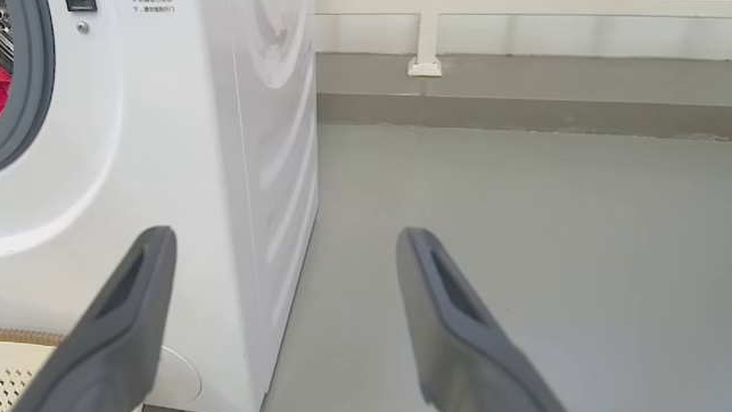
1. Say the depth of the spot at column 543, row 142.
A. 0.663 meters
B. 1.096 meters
B. 1.096 meters
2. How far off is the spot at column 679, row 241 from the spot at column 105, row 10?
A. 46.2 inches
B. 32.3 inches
B. 32.3 inches
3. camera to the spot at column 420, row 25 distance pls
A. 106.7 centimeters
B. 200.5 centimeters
A. 106.7 centimeters
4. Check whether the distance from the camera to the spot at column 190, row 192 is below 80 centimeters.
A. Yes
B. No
A. Yes
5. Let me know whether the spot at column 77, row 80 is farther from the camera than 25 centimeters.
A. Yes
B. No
A. Yes
